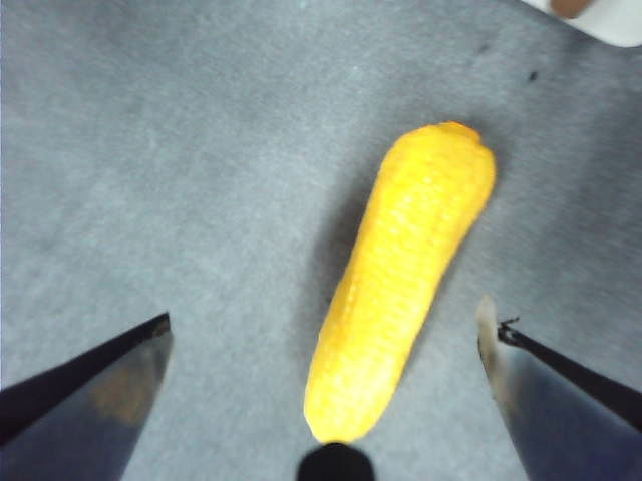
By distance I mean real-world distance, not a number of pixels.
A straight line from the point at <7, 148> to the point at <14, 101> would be 2.3 centimeters long.
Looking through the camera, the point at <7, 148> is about 21.8 centimeters away.
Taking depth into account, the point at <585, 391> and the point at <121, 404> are 9.8 centimeters apart.
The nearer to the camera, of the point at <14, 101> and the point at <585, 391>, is the point at <585, 391>.
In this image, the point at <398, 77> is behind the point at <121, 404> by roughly 9.9 centimeters.
